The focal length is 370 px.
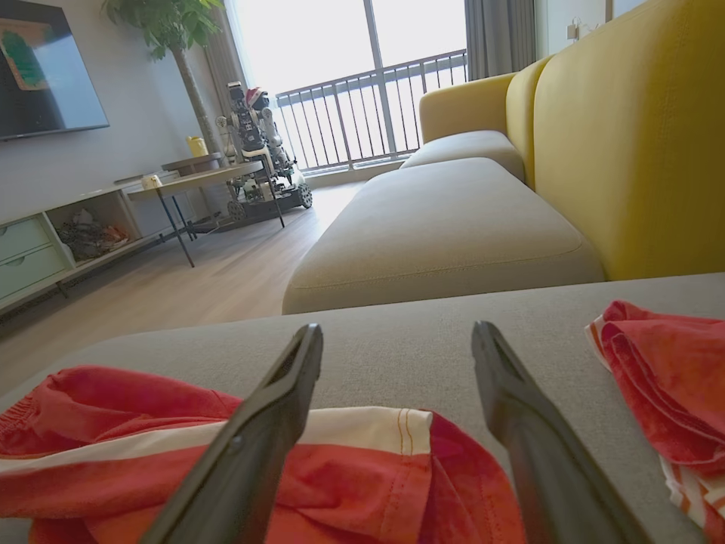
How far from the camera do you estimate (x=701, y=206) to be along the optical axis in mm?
393

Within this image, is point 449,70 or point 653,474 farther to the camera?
point 449,70

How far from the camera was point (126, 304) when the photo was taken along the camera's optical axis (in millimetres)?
1780

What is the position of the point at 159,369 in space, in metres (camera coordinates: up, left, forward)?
(-0.106, 0.218, 0.421)

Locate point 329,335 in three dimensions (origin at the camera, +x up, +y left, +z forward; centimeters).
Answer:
(-6.6, 3.3, 39.6)

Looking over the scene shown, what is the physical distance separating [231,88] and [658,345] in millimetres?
2845

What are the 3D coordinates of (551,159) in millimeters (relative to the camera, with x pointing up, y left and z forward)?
(289, -485, 926)

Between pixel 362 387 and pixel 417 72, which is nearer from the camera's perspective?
pixel 362 387

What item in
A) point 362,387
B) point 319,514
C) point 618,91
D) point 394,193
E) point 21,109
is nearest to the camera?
point 319,514

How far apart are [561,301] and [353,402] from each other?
220mm

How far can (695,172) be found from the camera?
1.263ft

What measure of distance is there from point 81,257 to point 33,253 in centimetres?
26.5

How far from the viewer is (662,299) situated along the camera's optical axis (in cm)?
31.6

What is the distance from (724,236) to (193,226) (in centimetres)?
280.8

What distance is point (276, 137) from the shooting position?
267.3 cm

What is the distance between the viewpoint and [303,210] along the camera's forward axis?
274.8 cm

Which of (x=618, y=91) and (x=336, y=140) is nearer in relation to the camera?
(x=618, y=91)

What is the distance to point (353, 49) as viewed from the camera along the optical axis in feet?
10.354

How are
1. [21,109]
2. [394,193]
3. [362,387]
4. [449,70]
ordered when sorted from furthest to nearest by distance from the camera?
[449,70] > [21,109] > [394,193] > [362,387]

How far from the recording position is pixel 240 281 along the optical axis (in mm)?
1698

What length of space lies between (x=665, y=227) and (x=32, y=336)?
2.232 m

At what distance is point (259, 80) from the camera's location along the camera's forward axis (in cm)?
339.9

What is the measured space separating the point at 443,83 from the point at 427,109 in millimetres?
818
